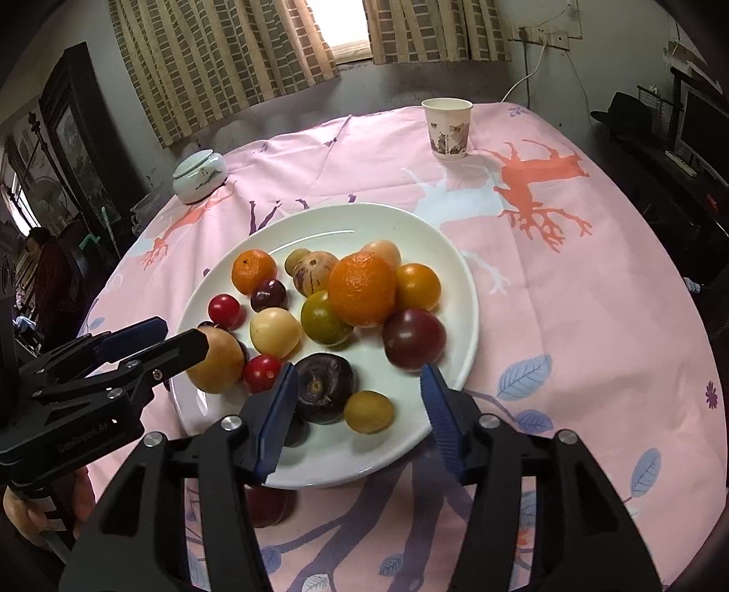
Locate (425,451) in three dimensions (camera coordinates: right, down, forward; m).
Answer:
(0.039, 0.093, 0.149)

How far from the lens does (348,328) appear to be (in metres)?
0.190

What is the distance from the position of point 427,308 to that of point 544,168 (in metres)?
0.278

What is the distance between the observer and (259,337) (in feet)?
0.630

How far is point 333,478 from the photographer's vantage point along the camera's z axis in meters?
0.122

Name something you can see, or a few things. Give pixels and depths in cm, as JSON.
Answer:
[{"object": "small fruit", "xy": [368, 411], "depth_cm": 14.8}]

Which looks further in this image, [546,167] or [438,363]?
[546,167]

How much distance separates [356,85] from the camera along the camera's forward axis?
83.9cm

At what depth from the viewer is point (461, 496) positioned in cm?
12.6

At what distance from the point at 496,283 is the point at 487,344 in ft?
0.190

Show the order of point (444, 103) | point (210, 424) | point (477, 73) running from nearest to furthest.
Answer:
point (210, 424) < point (444, 103) < point (477, 73)

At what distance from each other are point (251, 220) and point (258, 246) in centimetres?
11.4

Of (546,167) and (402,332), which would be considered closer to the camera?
(402,332)

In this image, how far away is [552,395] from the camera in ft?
0.466

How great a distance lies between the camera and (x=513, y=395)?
152 millimetres

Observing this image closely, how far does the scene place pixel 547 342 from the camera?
0.164m

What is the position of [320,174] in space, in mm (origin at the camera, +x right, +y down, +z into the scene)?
(-64, -197, 415)

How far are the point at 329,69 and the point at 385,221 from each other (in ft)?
3.068
